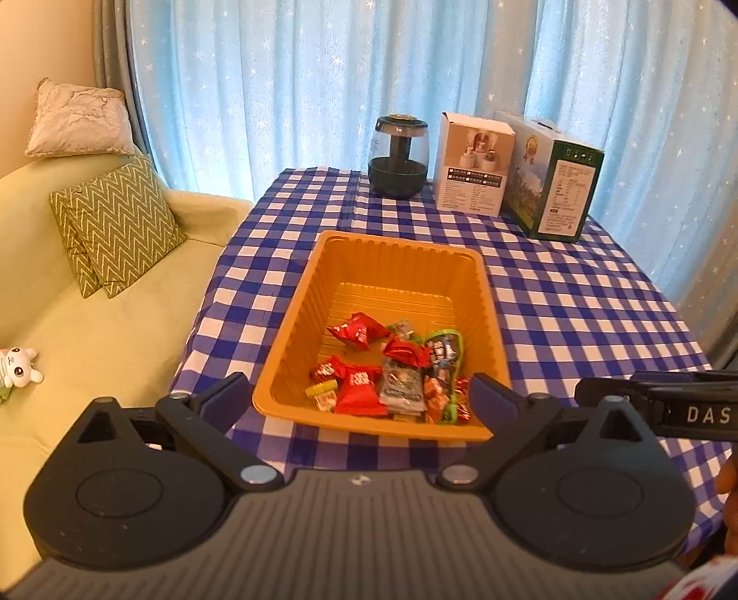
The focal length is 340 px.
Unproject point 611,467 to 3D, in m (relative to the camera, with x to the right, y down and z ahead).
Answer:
(0.053, 0.037, 0.051)

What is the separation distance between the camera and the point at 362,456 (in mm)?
287

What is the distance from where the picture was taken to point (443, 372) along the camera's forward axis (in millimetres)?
325

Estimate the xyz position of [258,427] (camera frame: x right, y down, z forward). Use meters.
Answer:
(-0.097, 0.129, 0.302)

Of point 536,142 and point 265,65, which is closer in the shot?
point 536,142

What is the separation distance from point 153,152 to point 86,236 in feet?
1.680

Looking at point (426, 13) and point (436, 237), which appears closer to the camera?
point (436, 237)

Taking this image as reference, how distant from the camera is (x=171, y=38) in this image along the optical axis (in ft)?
2.823

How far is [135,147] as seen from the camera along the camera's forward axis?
103.3cm

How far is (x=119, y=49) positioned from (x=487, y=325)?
4.976 feet

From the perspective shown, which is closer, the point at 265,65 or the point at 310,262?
the point at 310,262

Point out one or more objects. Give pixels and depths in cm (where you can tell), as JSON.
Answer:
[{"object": "white box", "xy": [473, 171], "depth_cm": 61.6}, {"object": "orange plastic tray", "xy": [318, 282], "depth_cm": 39.9}, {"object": "small plush toy", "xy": [16, 369]}, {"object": "yellow-green sofa", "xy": [92, 323], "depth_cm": 80.3}, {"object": "green box", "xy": [554, 185], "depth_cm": 53.3}, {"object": "dark glass jar", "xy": [399, 162]}]

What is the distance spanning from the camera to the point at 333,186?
0.734 metres

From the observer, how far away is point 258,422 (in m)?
0.306

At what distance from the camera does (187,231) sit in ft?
3.788

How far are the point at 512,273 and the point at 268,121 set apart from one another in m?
0.872

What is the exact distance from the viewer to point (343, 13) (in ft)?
2.312

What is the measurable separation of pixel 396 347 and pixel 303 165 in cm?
89.0
